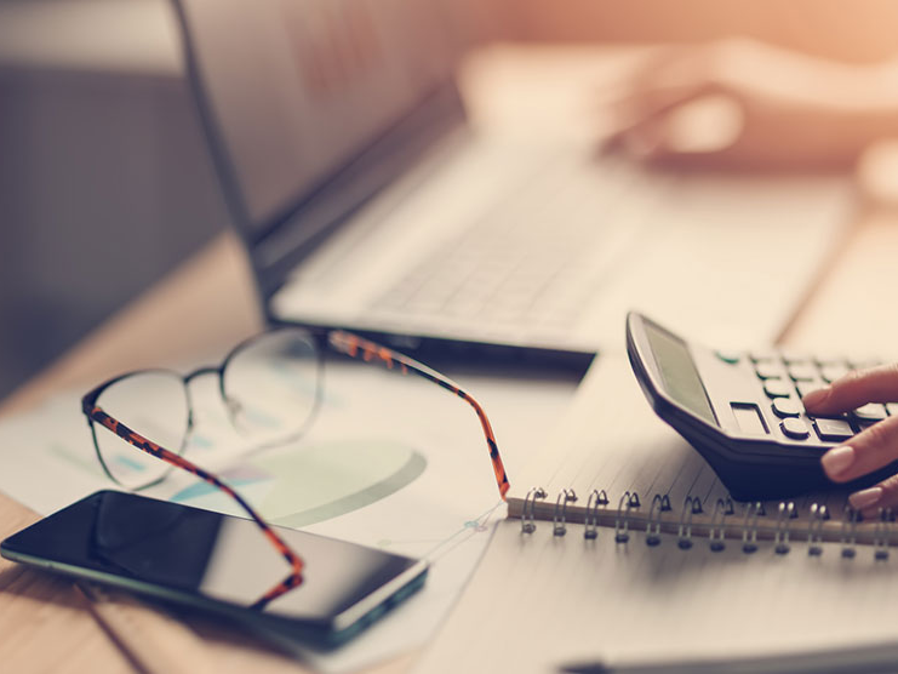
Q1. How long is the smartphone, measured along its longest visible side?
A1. 12.8 cm.

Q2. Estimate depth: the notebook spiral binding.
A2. 54.4 cm.

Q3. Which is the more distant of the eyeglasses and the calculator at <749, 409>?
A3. The eyeglasses.

